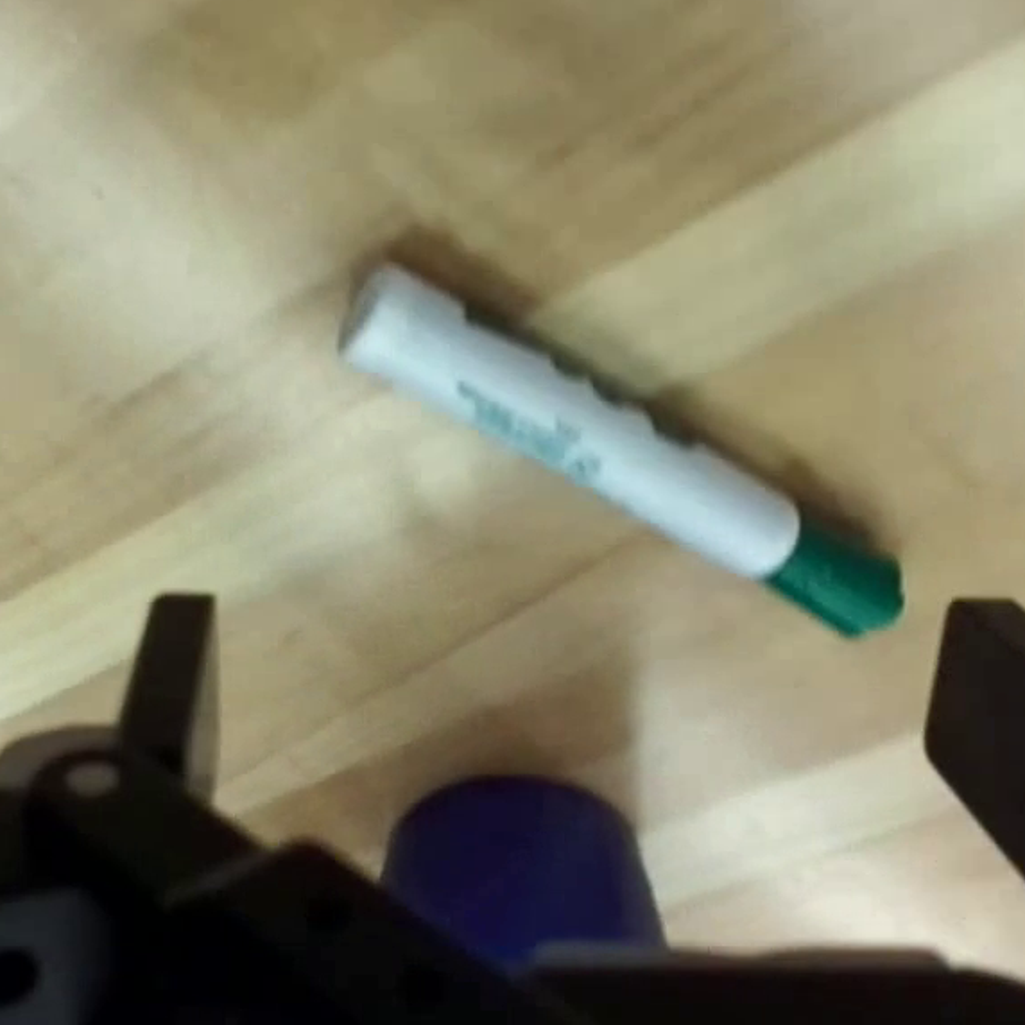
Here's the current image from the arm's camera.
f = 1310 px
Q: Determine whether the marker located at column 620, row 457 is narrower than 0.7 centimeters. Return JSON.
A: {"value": false}
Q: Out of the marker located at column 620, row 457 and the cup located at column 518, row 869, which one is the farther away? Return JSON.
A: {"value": "cup"}
